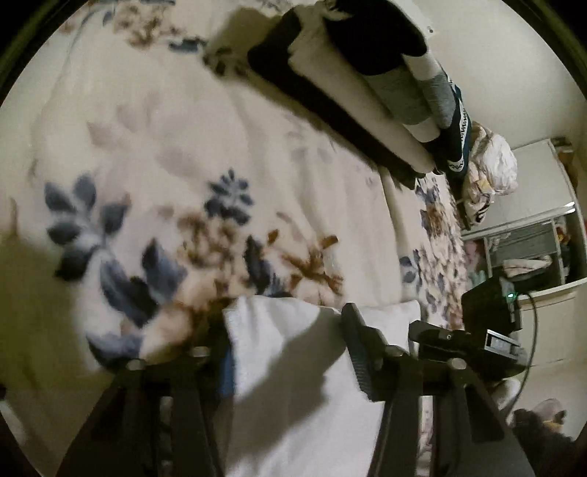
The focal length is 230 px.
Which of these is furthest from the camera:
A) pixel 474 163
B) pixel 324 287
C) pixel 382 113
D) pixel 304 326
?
pixel 474 163

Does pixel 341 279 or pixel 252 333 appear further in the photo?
pixel 341 279

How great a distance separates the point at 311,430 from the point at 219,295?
0.103 meters

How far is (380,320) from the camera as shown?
170 mm

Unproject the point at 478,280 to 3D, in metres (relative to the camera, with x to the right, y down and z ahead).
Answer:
(2.131, 0.352, 1.956)

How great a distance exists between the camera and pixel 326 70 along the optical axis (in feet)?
0.479

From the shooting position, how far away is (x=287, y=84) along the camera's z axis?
16.8 centimetres

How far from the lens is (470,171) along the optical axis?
1.271 m

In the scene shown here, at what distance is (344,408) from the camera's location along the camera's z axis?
129 millimetres

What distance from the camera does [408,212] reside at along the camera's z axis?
289 millimetres

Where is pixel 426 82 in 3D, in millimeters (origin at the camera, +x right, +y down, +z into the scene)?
(110, -140, 124)

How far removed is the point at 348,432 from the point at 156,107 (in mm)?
258

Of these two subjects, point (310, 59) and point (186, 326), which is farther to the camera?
point (310, 59)

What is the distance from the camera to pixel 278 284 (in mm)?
129

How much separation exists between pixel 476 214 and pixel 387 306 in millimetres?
1828

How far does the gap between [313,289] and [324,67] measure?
18.1 centimetres

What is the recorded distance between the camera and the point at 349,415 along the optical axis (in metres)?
0.130

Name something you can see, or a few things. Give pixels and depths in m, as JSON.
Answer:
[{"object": "floral blanket", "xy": [165, 147], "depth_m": 0.098}, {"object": "white folded garment", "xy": [294, 396], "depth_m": 0.107}]
